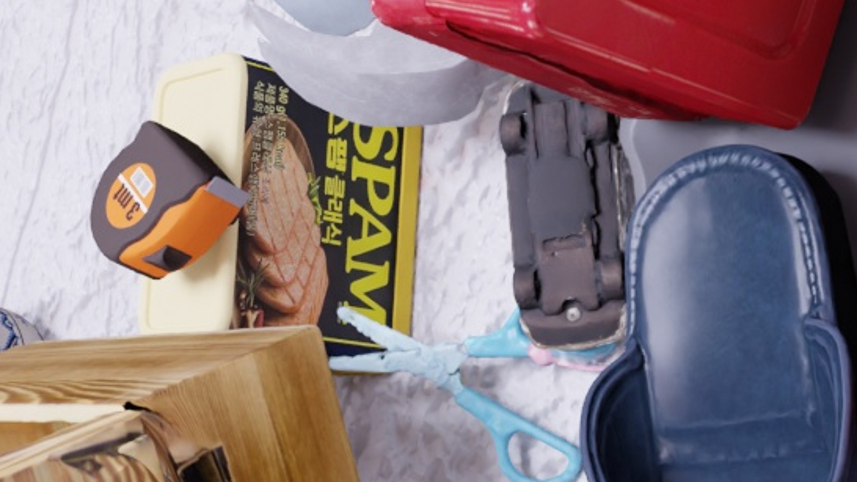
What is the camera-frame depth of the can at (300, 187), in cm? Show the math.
Edges: (249, 57), (249, 328)
Physical span across the view ≈ 12.5 cm
Apparent span = 328 − 57 = 271 px
Focal length ≈ 1440 px
Distance from the camera = focal length × physical span ÷ apparent span = 1440 × 12.5 ÷ 271 = 66.4 cm
